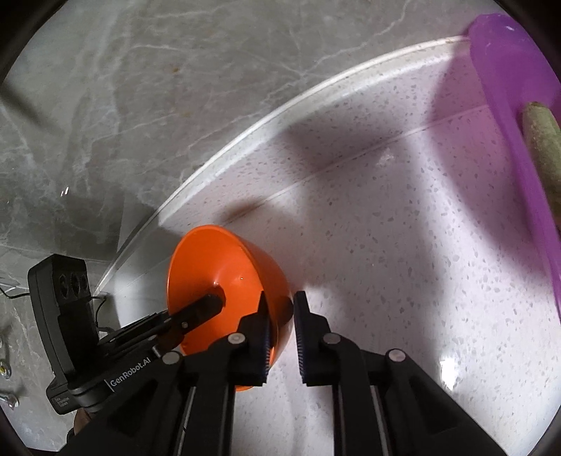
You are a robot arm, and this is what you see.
Q1. how much deeper in the frame is the spot at pixel (225, 291) than the spot at pixel (290, 166)
In millimeters, please. Digits only.
A1. 30

Q2. The spot at pixel (198, 300) and the spot at pixel (190, 107): which is further from the camera?
A2. spot at pixel (198, 300)

Q3. What's the depth to the spot at pixel (314, 189)? In millimeters, please. Digits only.
A3. 142

Q4. What is the depth value of the spot at pixel (433, 133)? In millimeters, please. Digits only.
A4. 97

